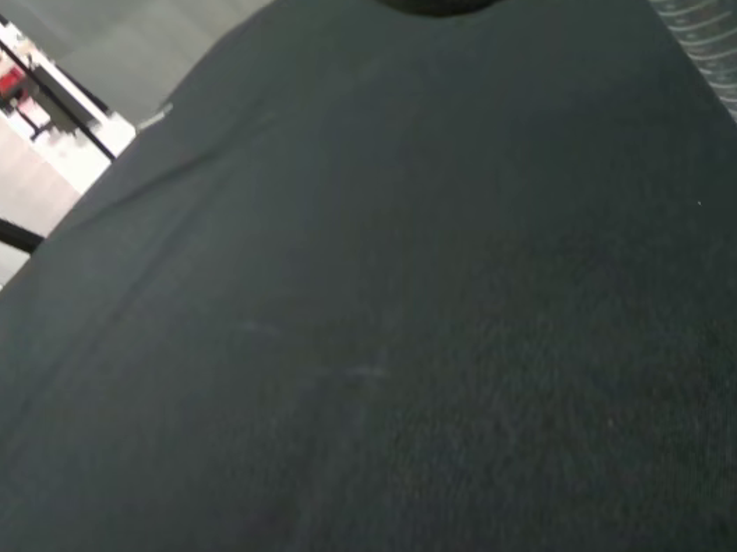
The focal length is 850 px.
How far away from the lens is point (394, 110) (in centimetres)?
42.7

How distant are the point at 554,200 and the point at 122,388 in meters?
0.22

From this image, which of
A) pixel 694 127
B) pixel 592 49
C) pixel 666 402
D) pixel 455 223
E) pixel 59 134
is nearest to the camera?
pixel 666 402

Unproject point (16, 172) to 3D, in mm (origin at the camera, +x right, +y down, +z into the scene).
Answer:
(-984, -290, 2439)

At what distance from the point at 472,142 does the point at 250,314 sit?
11.6cm

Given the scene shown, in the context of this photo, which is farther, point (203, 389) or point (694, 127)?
point (203, 389)

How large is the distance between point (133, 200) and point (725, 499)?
0.55 meters

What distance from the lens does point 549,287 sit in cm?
24.1

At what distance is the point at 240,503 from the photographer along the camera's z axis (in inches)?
10.23

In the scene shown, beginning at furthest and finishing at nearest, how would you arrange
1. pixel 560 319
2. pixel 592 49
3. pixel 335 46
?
pixel 335 46, pixel 592 49, pixel 560 319

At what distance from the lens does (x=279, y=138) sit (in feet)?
1.69

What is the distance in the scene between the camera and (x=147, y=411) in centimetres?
35.2

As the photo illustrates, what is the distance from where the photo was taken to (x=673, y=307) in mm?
204

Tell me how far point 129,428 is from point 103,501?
0.04 metres

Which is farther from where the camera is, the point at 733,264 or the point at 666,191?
the point at 666,191

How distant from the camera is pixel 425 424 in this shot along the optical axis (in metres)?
0.23

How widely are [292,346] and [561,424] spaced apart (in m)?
0.14

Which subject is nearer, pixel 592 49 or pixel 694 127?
pixel 694 127

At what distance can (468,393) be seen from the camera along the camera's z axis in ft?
0.75

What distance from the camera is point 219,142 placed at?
0.60 metres

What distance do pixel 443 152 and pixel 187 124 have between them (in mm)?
410

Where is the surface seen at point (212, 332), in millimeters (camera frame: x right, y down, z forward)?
(-67, 24, 369)

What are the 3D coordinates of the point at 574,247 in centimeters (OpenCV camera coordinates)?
(6.0, -0.8, 24.7)
